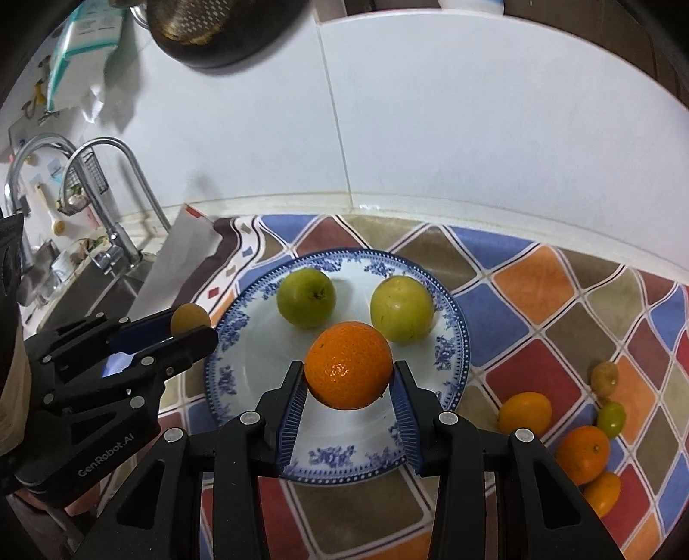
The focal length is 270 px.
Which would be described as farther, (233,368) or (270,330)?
(270,330)

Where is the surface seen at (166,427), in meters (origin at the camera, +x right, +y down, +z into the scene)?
(-0.163, 0.117, 0.175)

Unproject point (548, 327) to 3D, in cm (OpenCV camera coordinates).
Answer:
(17.9, 2.8, 18.7)

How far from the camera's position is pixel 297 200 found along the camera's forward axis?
299 mm

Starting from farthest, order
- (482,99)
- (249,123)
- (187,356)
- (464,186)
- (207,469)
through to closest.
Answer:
(249,123), (464,186), (482,99), (187,356), (207,469)

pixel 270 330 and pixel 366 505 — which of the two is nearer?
pixel 366 505

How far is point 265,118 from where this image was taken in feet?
0.746

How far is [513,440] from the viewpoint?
62mm

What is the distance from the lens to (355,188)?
0.265 meters

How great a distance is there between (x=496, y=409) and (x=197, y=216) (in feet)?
1.300

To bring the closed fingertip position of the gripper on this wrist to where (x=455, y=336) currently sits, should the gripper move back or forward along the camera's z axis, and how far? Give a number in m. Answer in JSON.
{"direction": "forward", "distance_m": 0.060}

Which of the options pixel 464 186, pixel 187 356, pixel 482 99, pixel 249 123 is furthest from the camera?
pixel 249 123

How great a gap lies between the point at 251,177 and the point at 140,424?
0.306m

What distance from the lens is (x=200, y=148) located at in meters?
0.281

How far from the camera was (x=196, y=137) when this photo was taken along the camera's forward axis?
0.880 feet

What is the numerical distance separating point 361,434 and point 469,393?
0.266 feet

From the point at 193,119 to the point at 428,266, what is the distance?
34.4 cm

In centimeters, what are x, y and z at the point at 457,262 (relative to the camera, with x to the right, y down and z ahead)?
(10.3, -3.2, 23.4)

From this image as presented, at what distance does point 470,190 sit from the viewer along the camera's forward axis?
0.711 ft

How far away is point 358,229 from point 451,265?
99 mm

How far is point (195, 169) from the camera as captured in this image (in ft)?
1.022

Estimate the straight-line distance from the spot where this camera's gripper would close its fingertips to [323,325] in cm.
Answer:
10.1

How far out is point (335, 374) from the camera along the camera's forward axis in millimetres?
100

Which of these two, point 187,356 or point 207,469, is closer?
point 207,469

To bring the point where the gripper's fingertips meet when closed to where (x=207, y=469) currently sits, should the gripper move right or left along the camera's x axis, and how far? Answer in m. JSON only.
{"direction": "left", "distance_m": 0.044}

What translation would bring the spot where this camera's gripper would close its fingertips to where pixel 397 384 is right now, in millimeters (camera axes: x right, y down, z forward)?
(19, -1, -28)
